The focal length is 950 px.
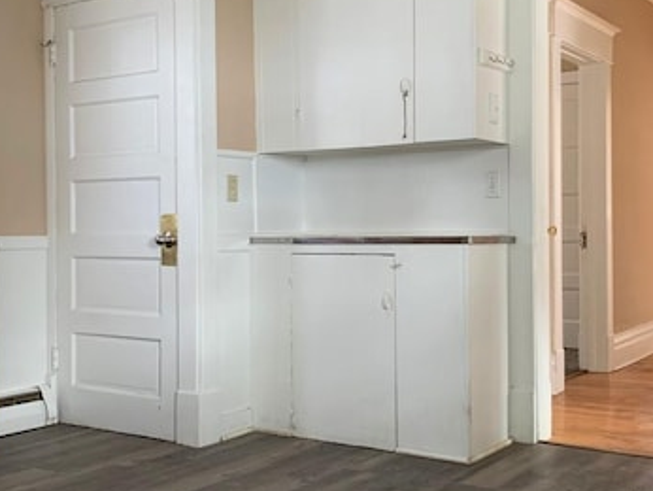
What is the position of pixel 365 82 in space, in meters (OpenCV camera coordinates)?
(0.17, -0.71, 4.12)

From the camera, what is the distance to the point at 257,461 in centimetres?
384

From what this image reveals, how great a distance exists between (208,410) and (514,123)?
5.94 ft

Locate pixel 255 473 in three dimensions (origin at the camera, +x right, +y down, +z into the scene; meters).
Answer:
(-0.27, 0.87, 3.67)

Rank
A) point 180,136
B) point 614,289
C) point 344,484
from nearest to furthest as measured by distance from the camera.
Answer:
point 344,484 < point 180,136 < point 614,289

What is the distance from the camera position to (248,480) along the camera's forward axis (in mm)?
3570

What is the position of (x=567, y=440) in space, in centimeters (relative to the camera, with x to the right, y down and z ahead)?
(104, 84, 409)

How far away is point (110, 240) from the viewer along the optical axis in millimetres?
4463

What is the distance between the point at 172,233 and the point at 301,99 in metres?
0.84

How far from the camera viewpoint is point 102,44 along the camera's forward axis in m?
4.46

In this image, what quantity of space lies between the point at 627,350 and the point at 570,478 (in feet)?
9.96

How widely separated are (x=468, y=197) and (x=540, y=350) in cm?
73

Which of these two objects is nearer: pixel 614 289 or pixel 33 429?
pixel 33 429

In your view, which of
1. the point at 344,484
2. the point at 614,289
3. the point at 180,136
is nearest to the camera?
the point at 344,484

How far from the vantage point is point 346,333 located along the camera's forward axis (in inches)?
161

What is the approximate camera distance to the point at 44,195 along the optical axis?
4684mm

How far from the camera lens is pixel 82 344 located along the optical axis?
4.59 m

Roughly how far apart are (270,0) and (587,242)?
9.04 feet

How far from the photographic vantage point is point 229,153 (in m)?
4.30

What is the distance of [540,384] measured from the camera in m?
4.07

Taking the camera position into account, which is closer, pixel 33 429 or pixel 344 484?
pixel 344 484

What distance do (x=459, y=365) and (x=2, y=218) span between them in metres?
2.25

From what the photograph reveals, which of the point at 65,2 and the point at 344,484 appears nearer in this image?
the point at 344,484
